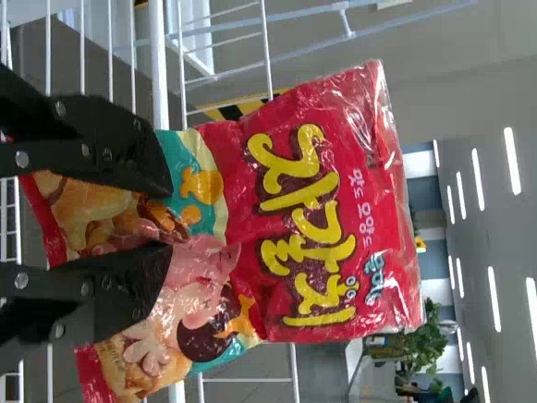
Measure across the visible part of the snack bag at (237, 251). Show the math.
Real size ≈ 13.6 cm
Edges: (197, 127), (266, 339)
Size in pixels = √((266 - 197)² + (339 - 127)²) = 223 px
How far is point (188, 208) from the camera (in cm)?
19.3
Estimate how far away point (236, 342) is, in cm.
22.2
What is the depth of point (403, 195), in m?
0.224
